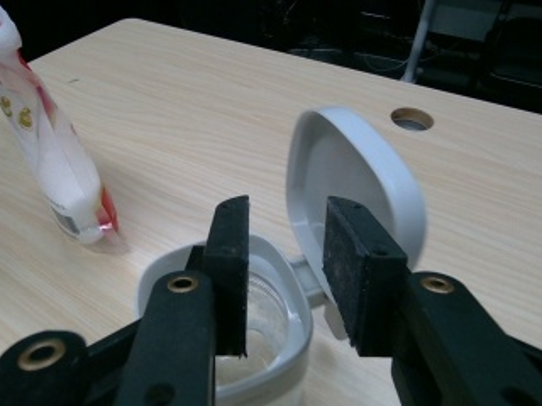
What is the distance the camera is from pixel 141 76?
20.15 inches

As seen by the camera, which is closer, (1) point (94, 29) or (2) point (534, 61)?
(2) point (534, 61)

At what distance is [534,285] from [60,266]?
37.9cm

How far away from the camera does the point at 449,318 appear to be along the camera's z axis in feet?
0.202

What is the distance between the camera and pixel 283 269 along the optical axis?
17.7 centimetres

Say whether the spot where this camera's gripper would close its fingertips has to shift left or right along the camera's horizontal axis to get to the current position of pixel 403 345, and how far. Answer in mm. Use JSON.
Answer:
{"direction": "right", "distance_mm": 22}

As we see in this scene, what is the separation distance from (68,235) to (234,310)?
0.297 metres

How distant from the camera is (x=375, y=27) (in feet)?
6.313

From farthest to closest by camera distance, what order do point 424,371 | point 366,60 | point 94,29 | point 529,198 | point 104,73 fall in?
point 366,60 → point 94,29 → point 104,73 → point 529,198 → point 424,371

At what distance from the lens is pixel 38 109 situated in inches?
8.12

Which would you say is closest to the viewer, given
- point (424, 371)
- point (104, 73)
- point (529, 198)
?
point (424, 371)

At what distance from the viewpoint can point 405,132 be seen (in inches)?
16.78

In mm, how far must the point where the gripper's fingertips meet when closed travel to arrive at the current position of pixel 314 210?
73

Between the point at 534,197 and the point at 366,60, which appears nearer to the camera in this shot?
the point at 534,197

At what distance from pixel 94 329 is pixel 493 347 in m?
0.270

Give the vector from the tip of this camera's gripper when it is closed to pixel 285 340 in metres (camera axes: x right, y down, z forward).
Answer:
(0.002, 0.054, 0.049)

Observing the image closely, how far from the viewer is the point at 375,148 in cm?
11.9

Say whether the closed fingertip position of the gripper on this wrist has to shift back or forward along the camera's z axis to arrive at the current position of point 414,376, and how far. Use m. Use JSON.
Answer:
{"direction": "back", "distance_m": 0.044}

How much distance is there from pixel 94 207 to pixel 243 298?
0.223 m

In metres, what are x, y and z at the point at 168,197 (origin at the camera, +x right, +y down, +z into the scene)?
(-0.099, -0.006, 0.352)

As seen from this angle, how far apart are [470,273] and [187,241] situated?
232 millimetres

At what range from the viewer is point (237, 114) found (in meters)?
0.449

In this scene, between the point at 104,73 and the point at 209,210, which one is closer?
the point at 209,210

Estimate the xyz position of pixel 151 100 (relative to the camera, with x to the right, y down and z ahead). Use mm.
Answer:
(-155, -133, 470)

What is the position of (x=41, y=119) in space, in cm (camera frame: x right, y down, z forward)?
(-13.7, -5.0, 21.3)

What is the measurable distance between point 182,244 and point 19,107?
0.156 meters

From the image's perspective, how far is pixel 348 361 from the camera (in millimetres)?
249
